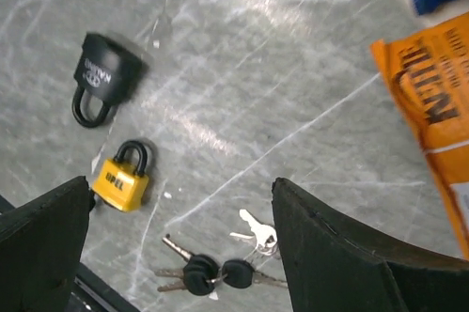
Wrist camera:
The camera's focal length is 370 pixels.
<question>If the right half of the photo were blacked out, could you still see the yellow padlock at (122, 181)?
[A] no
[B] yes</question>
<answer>[B] yes</answer>
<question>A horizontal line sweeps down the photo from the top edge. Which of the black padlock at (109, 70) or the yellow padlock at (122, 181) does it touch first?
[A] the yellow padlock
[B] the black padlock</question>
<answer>[B] the black padlock</answer>
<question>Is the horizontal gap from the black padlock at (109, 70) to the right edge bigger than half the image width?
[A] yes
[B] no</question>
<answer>[A] yes</answer>
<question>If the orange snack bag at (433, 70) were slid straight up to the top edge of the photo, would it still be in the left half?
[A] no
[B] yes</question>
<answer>[A] no</answer>
